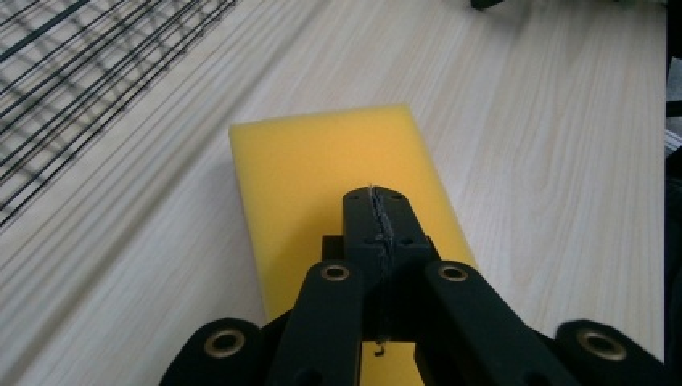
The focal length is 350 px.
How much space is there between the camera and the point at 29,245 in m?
0.119

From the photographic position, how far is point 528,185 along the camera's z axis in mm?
174

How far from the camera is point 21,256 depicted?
117 mm

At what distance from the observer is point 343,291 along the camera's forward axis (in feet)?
0.212

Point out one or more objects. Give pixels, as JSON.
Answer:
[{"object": "sponge", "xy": [322, 161]}]

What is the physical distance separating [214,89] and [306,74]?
44mm

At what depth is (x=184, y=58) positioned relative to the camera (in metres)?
0.162

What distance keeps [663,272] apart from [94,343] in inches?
9.67

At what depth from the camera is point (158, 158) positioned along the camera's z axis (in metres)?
0.141

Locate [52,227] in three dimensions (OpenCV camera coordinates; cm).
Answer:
(-10.2, 1.2, 12.3)

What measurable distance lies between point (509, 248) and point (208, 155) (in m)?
0.138

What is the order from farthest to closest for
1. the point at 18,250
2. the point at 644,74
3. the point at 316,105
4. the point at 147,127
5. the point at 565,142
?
1. the point at 644,74
2. the point at 565,142
3. the point at 316,105
4. the point at 147,127
5. the point at 18,250

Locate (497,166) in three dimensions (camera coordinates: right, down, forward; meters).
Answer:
(0.079, -0.013, 0.175)

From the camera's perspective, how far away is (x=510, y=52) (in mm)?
212

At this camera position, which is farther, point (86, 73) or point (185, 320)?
point (86, 73)

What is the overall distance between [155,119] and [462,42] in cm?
17.2

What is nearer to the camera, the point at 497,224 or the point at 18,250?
the point at 18,250

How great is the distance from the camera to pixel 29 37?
14.9 centimetres
